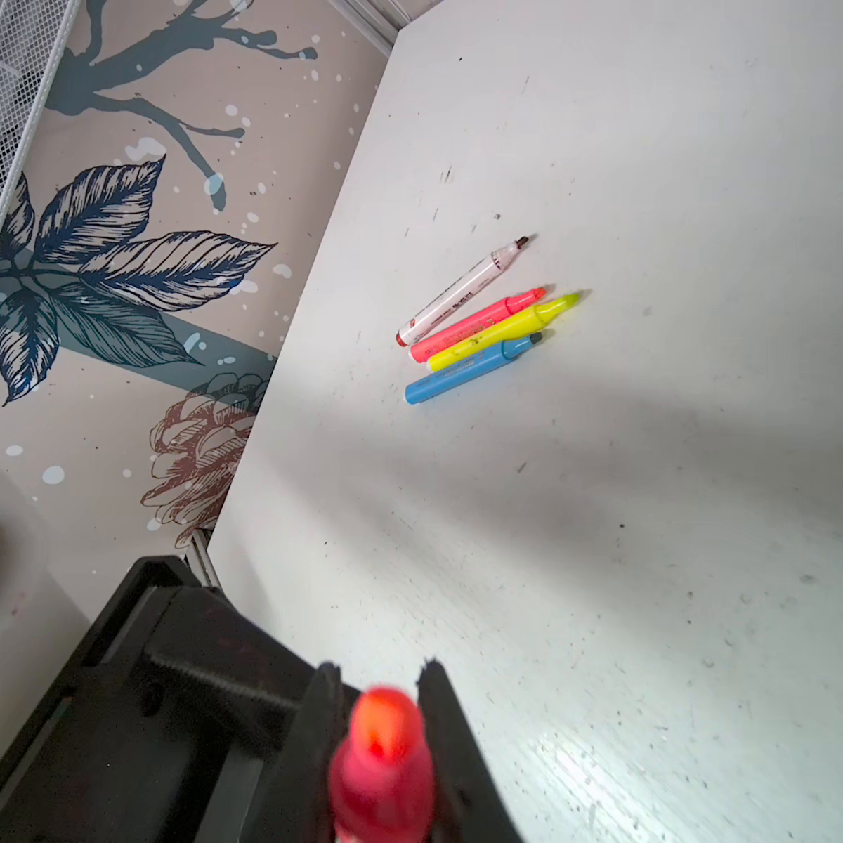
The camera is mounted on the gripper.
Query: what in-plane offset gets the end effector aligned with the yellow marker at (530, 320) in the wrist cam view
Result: right: 9.9 centimeters, then up: 0.2 centimeters
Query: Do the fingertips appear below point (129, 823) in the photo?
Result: no
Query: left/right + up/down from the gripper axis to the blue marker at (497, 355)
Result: right: 8.1 centimeters, then down: 2.1 centimeters
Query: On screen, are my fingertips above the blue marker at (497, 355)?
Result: no
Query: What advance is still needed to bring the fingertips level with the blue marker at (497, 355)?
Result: 23.4 centimeters
